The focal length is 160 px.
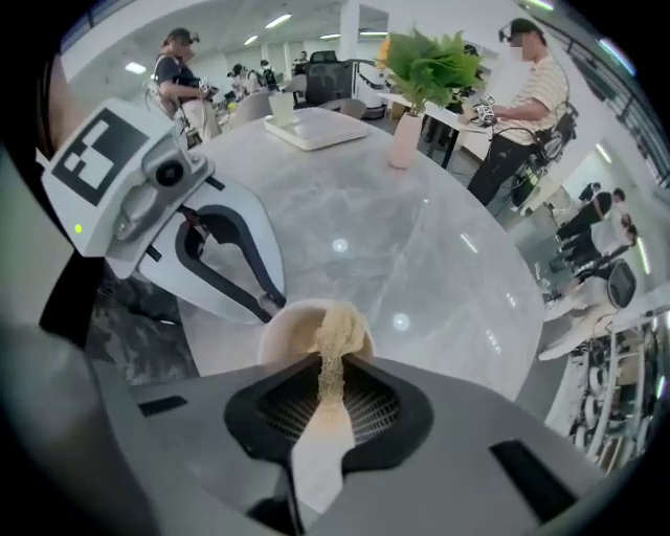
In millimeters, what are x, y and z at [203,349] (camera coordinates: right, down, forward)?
(-187, 109, 173)

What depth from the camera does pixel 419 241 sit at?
24.9cm

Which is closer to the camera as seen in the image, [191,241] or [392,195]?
[191,241]

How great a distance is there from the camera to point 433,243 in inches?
9.81

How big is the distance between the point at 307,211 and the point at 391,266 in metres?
0.167

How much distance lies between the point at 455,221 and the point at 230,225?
37.8 cm

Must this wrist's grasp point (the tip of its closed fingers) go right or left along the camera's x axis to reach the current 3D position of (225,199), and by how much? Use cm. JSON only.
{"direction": "left", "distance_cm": 7.1}

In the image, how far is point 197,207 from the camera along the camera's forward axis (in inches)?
3.33

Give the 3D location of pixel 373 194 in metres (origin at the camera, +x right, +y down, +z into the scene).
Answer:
(0.074, -0.153, 0.287)

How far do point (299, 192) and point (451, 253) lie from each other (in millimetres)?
304

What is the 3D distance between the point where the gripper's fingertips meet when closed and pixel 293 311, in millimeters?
35

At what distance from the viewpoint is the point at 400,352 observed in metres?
0.184

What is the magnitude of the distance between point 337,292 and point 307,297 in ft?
0.135

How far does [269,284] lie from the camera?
10.7 centimetres

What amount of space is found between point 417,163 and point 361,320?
17.76 inches

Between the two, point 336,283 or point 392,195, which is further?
point 392,195

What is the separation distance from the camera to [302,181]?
0.969 feet

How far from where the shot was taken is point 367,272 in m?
0.224

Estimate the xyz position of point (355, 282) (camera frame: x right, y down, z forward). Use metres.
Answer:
(0.028, 0.014, 0.218)

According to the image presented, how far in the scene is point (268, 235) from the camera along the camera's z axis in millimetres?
108

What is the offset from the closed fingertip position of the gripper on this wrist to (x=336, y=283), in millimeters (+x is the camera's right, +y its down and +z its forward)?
(9, -38, 110)

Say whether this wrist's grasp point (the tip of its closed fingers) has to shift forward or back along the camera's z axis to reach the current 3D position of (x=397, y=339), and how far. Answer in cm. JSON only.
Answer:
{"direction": "forward", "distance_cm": 8.3}

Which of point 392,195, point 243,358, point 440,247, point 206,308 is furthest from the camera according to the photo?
point 392,195

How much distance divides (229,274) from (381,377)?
24.1 centimetres

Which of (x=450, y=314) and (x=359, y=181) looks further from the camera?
(x=359, y=181)

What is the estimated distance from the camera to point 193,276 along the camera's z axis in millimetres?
84

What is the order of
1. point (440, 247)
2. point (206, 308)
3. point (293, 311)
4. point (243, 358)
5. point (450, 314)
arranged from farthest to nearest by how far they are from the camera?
point (440, 247), point (450, 314), point (243, 358), point (293, 311), point (206, 308)
